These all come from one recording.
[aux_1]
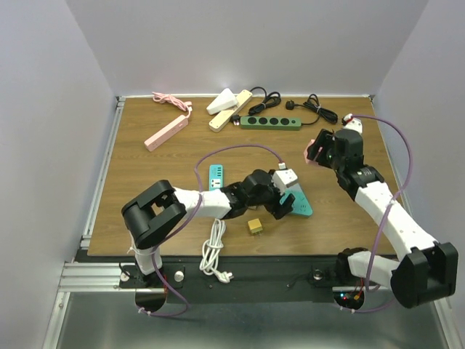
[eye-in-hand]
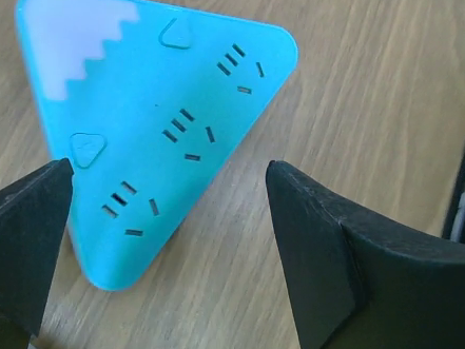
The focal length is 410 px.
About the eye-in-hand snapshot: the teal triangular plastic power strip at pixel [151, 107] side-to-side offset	9 millimeters to the left
